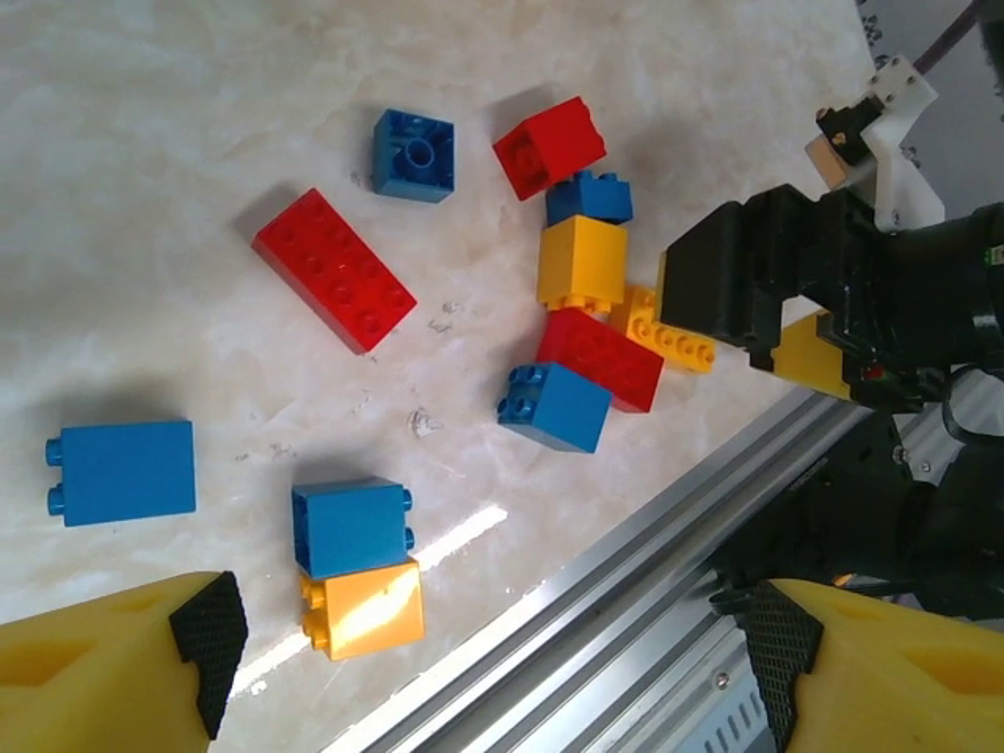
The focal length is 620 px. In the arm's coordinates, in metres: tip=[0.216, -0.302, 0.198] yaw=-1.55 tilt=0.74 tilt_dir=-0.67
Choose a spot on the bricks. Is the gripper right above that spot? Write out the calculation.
Bricks: at (333, 272)
Where the gripper would land: (270, 499)
Offset right in the image ~ 0.017 m
Offset up in the image ~ 0.092 m
Image right, in the arm's axes = (cos(yaw), sin(yaw)) = (cos(-1.55), sin(-1.55)) = (0.021, -1.000)
Image up, in the arm's axes = (-sin(yaw), cos(yaw)) = (1.000, 0.021)
Move = offset right * image right + offset up * image up = 0.017 * (0.021, -1.000) + 0.092 * (1.000, 0.021) = (0.092, -0.015) m
New position = tip + move = (0.216, -0.302) + (0.092, -0.015) = (0.308, -0.317) m
Length of the move = sqrt(0.092**2 + (-0.015)**2) = 0.093 m
Lined up (within 0.02 m)? 0.093 >= 0.02, so no
